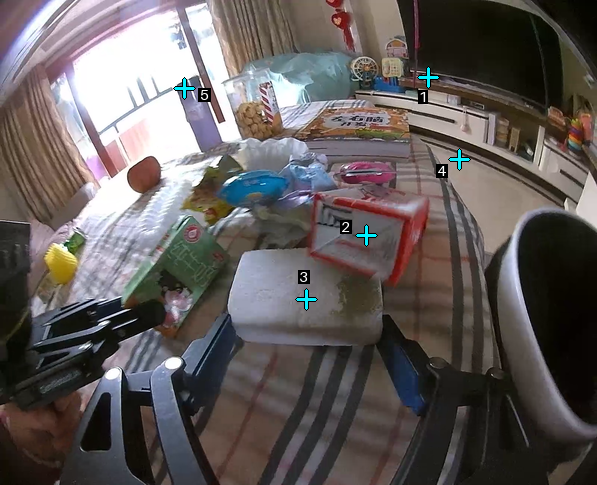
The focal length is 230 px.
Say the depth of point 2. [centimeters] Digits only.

9.8

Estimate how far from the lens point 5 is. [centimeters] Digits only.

37.1

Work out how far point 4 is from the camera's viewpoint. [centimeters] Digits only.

114.2

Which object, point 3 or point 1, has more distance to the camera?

point 1

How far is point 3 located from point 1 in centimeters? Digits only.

189.6

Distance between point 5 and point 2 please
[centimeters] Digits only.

55.6

